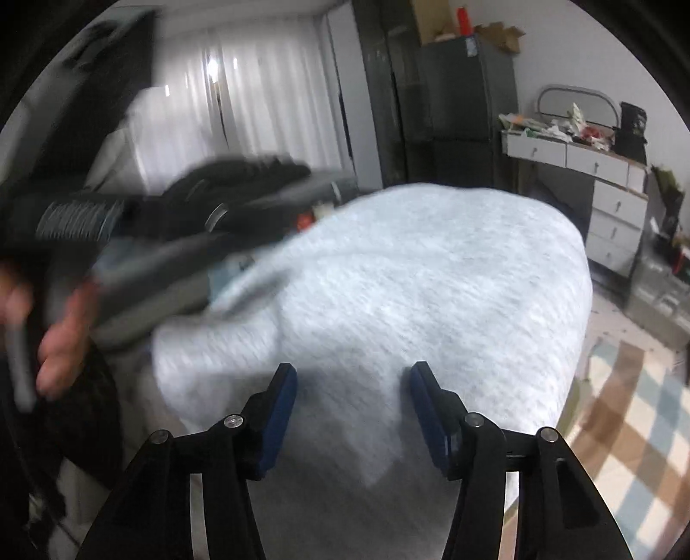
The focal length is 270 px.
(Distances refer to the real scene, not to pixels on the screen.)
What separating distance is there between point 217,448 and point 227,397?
0.196 ft

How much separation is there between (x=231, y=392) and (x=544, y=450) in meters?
0.137

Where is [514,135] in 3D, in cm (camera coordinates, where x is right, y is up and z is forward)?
(86.4, 85.7, 99.5)

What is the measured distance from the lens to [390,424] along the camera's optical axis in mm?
105

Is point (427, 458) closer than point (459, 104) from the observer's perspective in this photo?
Yes

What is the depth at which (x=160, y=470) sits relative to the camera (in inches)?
2.00

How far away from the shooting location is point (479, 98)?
101.7 centimetres

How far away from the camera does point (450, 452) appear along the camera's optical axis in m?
0.067

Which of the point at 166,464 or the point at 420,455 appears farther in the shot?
the point at 420,455

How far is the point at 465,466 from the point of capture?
0.209ft

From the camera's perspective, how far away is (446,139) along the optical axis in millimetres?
1370

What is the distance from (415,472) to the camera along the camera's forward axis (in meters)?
0.092

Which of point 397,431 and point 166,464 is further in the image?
point 397,431

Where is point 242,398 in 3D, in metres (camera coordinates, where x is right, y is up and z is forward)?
(-0.054, -0.050, 0.118)

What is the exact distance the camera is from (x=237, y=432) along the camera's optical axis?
0.236 feet

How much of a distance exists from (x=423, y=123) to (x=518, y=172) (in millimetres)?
702

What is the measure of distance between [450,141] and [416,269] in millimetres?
1642

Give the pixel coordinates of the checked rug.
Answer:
(634,431)
